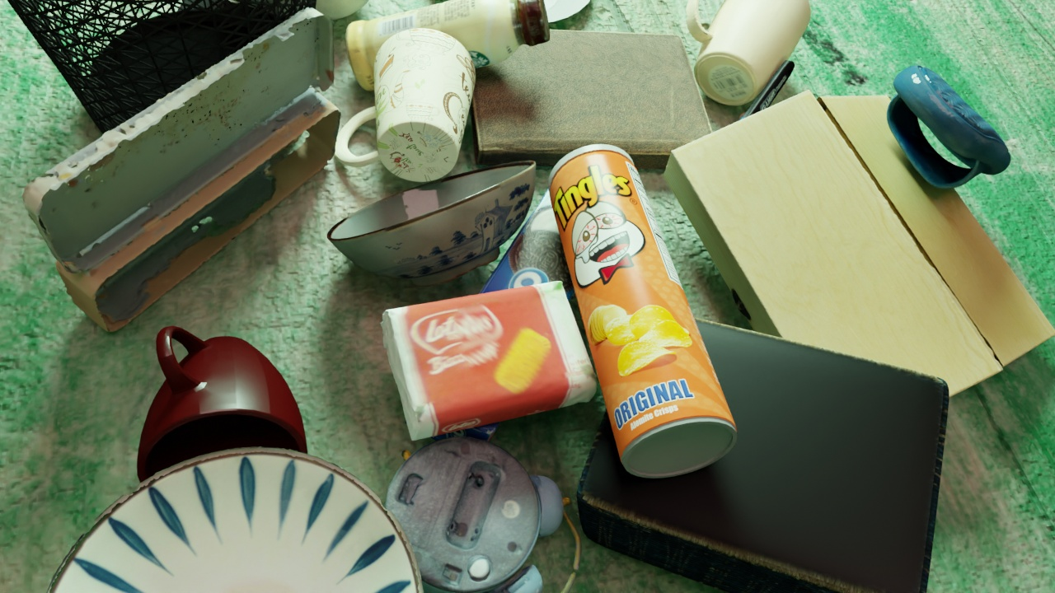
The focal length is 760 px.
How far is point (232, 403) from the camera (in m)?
0.392
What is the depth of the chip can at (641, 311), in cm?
45.7
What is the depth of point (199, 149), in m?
0.465
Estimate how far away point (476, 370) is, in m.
0.432
